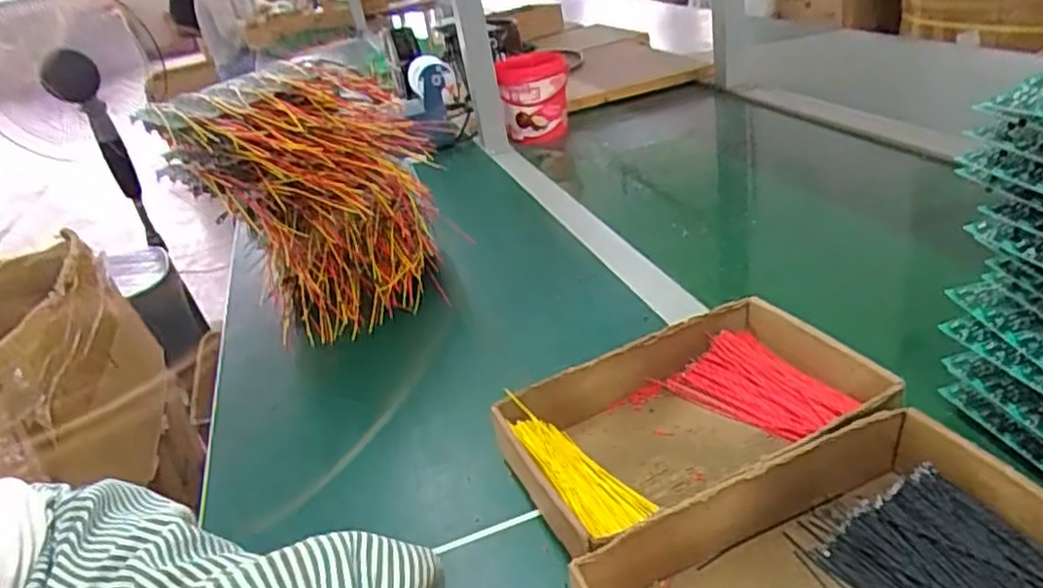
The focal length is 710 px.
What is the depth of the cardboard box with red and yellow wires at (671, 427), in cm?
47.1
